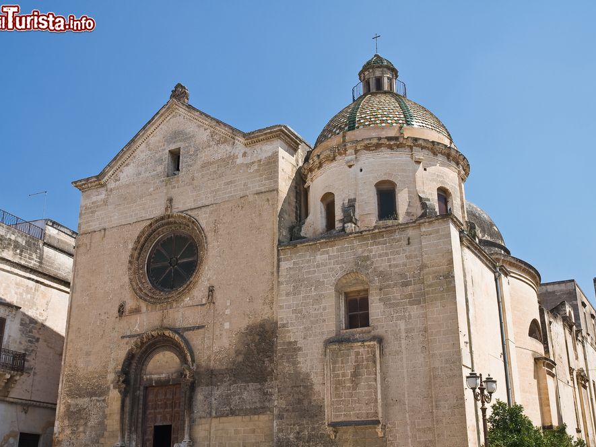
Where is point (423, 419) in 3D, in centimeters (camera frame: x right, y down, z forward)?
(292, 454, 1587)

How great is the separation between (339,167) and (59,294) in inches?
490

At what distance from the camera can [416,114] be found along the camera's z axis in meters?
21.9

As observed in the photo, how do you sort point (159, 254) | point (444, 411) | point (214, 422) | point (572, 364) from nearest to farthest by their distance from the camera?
1. point (444, 411)
2. point (214, 422)
3. point (159, 254)
4. point (572, 364)

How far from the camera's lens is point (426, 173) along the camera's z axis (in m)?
20.7

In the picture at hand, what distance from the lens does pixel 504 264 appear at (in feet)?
78.3

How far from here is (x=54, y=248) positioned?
2699cm

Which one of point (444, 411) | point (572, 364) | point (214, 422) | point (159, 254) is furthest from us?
point (572, 364)

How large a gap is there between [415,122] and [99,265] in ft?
37.4

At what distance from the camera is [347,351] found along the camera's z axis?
17.3 m

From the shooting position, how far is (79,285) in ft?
75.5

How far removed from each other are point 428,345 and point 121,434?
9.56m

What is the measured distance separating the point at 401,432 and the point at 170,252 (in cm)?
969

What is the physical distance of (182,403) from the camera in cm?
1926

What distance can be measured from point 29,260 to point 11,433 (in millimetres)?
6250

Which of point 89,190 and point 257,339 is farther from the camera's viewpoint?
point 89,190

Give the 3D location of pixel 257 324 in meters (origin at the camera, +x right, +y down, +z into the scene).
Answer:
(-1.12, 2.80, 19.01)

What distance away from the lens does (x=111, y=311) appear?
21915mm

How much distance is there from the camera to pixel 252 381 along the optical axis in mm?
18508

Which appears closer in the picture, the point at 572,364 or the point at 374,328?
the point at 374,328

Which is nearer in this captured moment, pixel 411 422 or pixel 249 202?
pixel 411 422

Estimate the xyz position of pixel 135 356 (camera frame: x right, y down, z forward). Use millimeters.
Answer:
(-4976, 4060, 20844)

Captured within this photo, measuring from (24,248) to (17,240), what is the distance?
46 centimetres
